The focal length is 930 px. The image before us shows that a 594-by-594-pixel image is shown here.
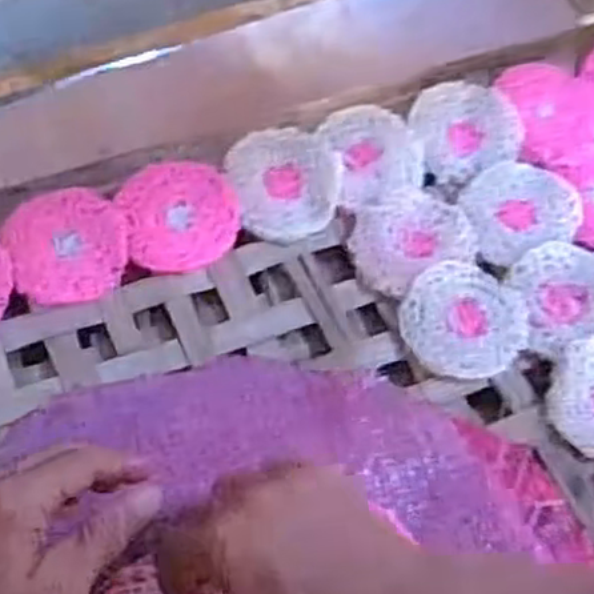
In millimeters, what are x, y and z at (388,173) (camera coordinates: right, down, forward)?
(60, -80, 643)

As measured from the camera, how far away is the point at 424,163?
0.652m

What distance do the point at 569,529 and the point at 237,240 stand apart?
0.886 feet

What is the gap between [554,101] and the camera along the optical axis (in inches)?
26.97

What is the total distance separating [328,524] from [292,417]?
6.04 inches

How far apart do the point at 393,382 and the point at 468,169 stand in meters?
0.168

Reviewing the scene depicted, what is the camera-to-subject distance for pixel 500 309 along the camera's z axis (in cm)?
60.0

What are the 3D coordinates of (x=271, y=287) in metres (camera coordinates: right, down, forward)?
(-0.018, -0.005, 0.613)

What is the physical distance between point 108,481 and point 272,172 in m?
0.275

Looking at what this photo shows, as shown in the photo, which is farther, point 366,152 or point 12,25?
point 12,25

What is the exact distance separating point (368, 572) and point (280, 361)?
0.719ft

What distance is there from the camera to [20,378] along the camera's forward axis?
0.551 metres

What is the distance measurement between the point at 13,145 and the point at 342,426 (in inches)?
13.05

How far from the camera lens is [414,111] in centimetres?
66.9

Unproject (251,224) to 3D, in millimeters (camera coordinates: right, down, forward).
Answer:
(-31, -46, 613)

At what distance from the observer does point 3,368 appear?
0.551 meters

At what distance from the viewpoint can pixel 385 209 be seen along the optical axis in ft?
2.060

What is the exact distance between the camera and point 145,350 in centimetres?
57.5

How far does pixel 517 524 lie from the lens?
0.524m
